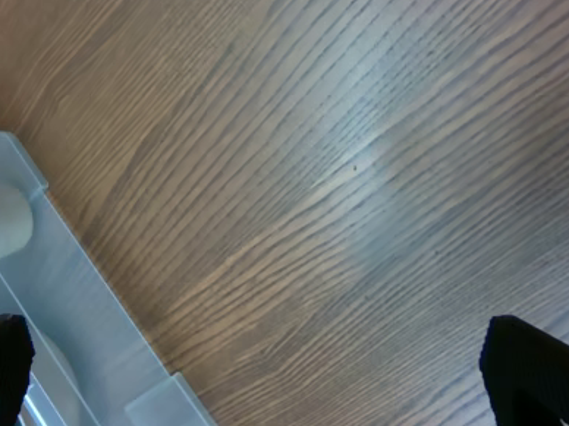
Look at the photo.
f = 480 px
Q: In this wrist-cam shot, is the container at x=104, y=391 on the left or the right side of the fingers?
(1) right
(2) left
A: (2) left
Q: Tell me the along-axis distance from the gripper's tips to the container.
(1) 245 mm
(2) 117 mm
A: (1) 245 mm
Q: To point my fingers straight at the container, up or down in my image?
(1) down
(2) up
A: (1) down
